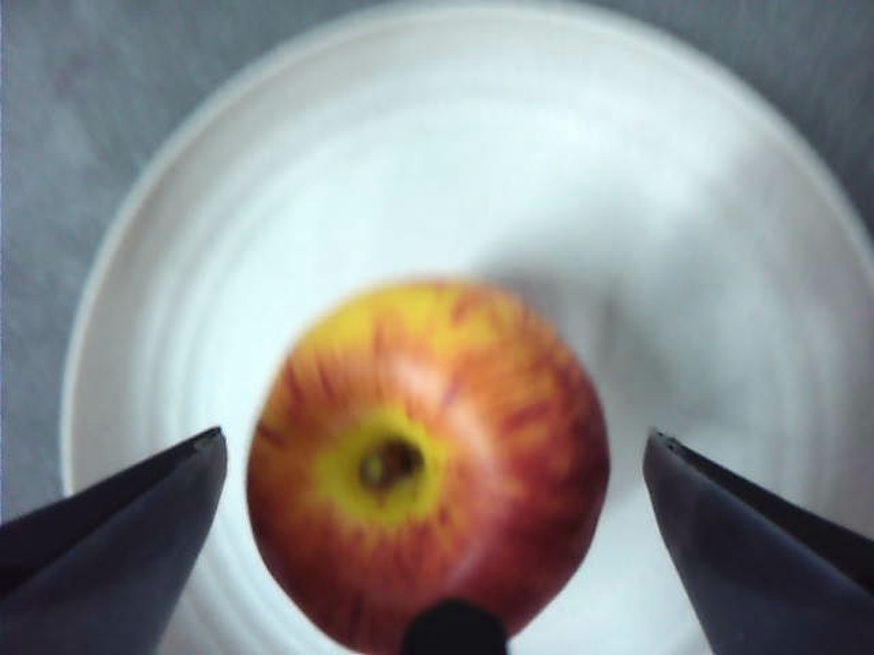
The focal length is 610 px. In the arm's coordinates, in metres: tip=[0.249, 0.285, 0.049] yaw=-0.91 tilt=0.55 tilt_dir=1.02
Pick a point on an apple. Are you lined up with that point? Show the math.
Apple: pixel (429, 457)
Where the gripper would land: (447, 444)
Gap right in the image ≈ 0.003 m
Gap up in the image ≈ -0.001 m
Image right, in the arm's axes = (cos(yaw), sin(yaw)) = (cos(-0.91), sin(-0.91)) = (0.614, -0.790)
Image up, in the arm's axes = (-sin(yaw), cos(yaw)) = (0.790, 0.614)
Move = gap right × image right + gap up × image up = 0.003 × (0.614, -0.790) + (-0.001) × (0.790, 0.614) = (0.001, -0.003) m
New position = tip + move = (0.249, 0.285) + (0.001, -0.003) = (0.250, 0.282) m
Distance to move = √(0.001² + (-0.003)²) = 0.003 m
Lined up (within 0.02 m)? 0.003 < 0.02, so yes
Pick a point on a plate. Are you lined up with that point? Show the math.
Plate: pixel (410, 164)
Where the gripper would land: (447, 444)
Gap right in the image ≈ -0.016 m
Gap up in the image ≈ 0.073 m
Image right, in the arm's axes = (cos(yaw), sin(yaw)) = (cos(-0.91), sin(-0.91)) = (0.614, -0.790)
Image up, in the arm's axes = (-sin(yaw), cos(yaw)) = (0.790, 0.614)
Move = gap right × image right + gap up × image up = -0.016 × (0.614, -0.790) + 0.073 × (0.790, 0.614) = (0.048, 0.057) m
New position = tip + move = (0.249, 0.285) + (0.048, 0.057) = (0.297, 0.342) m
Distance to move = √(0.048² + 0.057²) = 0.075 m
Lined up (within 0.02 m)? 0.075 ≥ 0.02, so no
